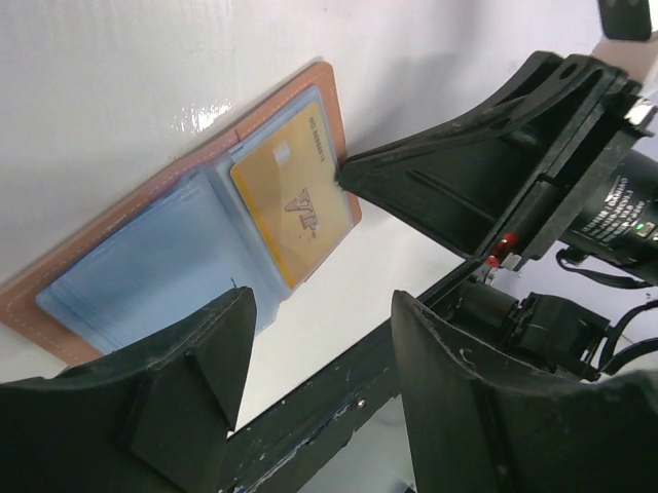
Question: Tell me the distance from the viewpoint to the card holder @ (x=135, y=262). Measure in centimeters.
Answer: Depth: 15.0 centimeters.

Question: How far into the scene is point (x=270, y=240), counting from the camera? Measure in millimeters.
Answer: The depth is 200 millimeters.

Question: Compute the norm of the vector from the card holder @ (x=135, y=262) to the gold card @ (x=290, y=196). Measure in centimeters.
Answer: Roughly 7.8 centimeters in a straight line.

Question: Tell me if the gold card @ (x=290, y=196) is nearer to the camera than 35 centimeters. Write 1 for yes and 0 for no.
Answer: 1

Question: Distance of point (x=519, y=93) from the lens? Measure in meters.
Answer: Its depth is about 0.201 meters.

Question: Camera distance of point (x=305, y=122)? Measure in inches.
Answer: The depth is 7.4 inches.

